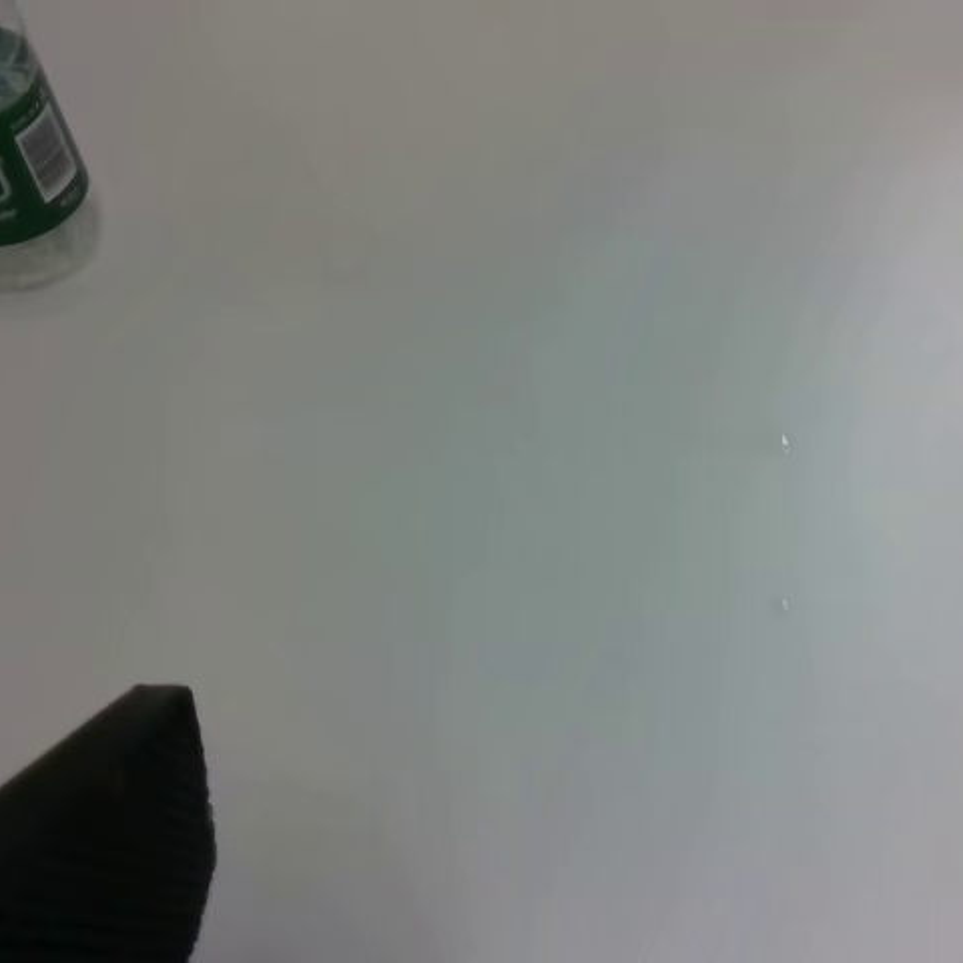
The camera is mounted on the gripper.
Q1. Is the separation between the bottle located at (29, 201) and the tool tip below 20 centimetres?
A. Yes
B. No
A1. B. No

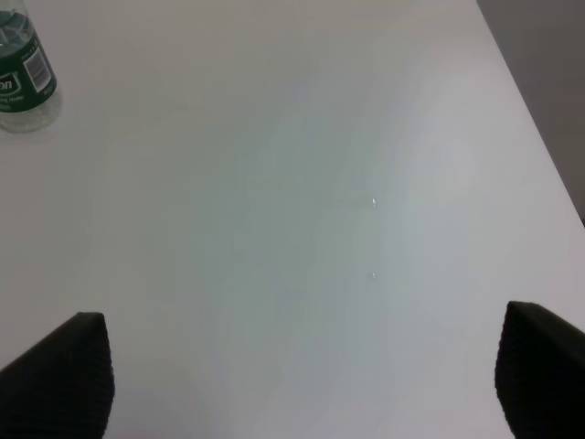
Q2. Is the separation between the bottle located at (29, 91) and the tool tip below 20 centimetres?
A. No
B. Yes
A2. A. No

